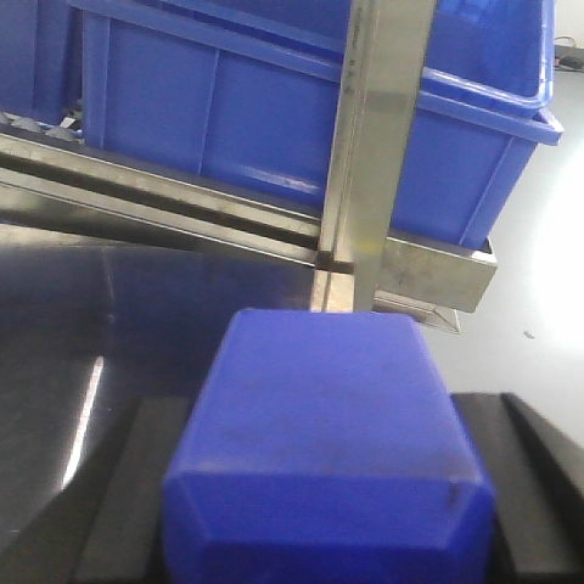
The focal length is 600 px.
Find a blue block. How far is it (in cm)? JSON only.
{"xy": [325, 467], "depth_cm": 7.8}
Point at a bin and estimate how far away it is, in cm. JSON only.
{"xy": [6, 55], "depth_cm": 61.2}
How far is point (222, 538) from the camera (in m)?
0.07
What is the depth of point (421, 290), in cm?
65.0
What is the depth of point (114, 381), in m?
0.43
